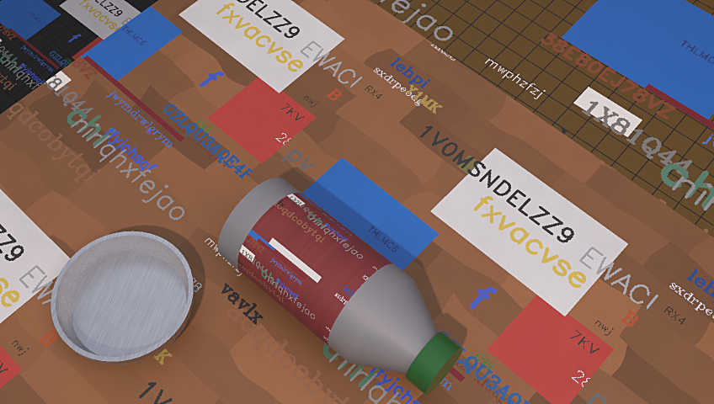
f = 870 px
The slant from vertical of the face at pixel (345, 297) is 68°.
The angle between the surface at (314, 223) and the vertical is 67°.
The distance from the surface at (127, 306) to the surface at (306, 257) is 11.3 centimeters.
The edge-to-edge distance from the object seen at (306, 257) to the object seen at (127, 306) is 1.8 centimeters.
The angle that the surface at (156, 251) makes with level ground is 70°.
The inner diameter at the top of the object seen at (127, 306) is 7.1 centimeters.
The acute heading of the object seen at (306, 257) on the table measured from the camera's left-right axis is 41°.
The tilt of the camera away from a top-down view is 30°.
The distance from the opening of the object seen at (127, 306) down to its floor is 1.5 centimeters.
